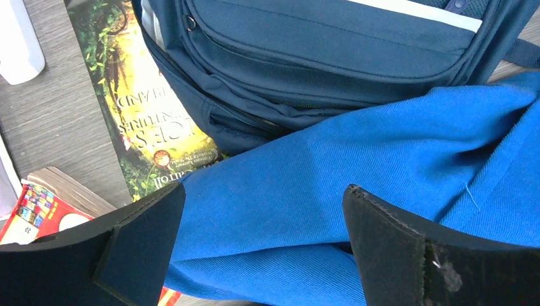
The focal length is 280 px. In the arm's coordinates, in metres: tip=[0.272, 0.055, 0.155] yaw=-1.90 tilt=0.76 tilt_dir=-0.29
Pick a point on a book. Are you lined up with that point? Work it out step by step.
Book: at (163, 148)
Where the gripper would land if it went straight down: (265, 170)
Gap right in the image ≈ -0.106 m
Gap up in the image ≈ 0.012 m
Image right, in the arm's axes = (cos(yaw), sin(yaw)) = (cos(-1.90), sin(-1.90)) = (-0.323, -0.946)
Image up, in the arm's axes = (-sin(yaw), cos(yaw)) = (0.946, -0.323)
Move = gap right * image right + gap up * image up = -0.106 * (-0.323, -0.946) + 0.012 * (0.946, -0.323) = (0.046, 0.096) m
New position = tip + move = (0.272, 0.055) + (0.046, 0.096) = (0.318, 0.151) m
Length of the move = sqrt(0.046^2 + 0.096^2) = 0.106 m
Lined up (within 0.02 m)? 0.106 >= 0.02, so no
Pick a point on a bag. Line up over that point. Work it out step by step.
Bag: at (272, 64)
Where the gripper would land if it went straight down: (265, 170)
Gap right in the image ≈ 0.005 m
Gap up in the image ≈ 0.084 m
Image right, in the arm's axes = (cos(yaw), sin(yaw)) = (cos(-1.90), sin(-1.90)) = (-0.323, -0.946)
Image up, in the arm's axes = (-sin(yaw), cos(yaw)) = (0.946, -0.323)
Move = gap right * image right + gap up * image up = 0.005 * (-0.323, -0.946) + 0.084 * (0.946, -0.323) = (0.078, -0.032) m
New position = tip + move = (0.272, 0.055) + (0.078, -0.032) = (0.350, 0.023) m
Length of the move = sqrt(0.078^2 + (-0.032)^2) = 0.084 m
Lined up to begin with (within 0.02 m)? 0.084 >= 0.02, so no
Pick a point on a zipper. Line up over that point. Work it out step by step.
Zipper: at (276, 127)
Where the gripper would land if it went straight down: (265, 170)
Gap right in the image ≈ 0.009 m
Gap up in the image ≈ 0.034 m
Image right, in the arm's axes = (cos(yaw), sin(yaw)) = (cos(-1.90), sin(-1.90)) = (-0.323, -0.946)
Image up, in the arm's axes = (-sin(yaw), cos(yaw)) = (0.946, -0.323)
Move = gap right * image right + gap up * image up = 0.009 * (-0.323, -0.946) + 0.034 * (0.946, -0.323) = (0.029, -0.019) m
New position = tip + move = (0.272, 0.055) + (0.029, -0.019) = (0.301, 0.036) m
Length of the move = sqrt(0.029^2 + (-0.019)^2) = 0.035 m
Lined up to begin with (within 0.02 m)? 0.035 >= 0.02, so no
